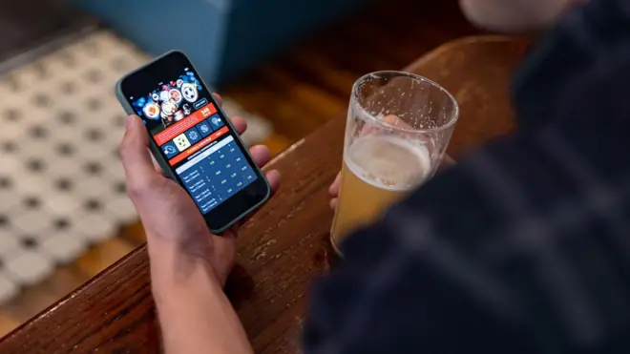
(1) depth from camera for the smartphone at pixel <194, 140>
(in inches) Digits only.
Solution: 32.4
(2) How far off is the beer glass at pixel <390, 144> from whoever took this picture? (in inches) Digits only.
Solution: 31.2
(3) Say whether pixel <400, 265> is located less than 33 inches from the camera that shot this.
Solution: Yes
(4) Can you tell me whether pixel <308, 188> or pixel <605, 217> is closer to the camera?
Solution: pixel <605, 217>
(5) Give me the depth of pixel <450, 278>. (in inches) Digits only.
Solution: 18.6
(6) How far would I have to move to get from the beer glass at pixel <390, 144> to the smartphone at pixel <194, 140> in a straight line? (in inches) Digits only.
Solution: 6.1
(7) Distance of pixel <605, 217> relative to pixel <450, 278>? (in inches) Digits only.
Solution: 2.9
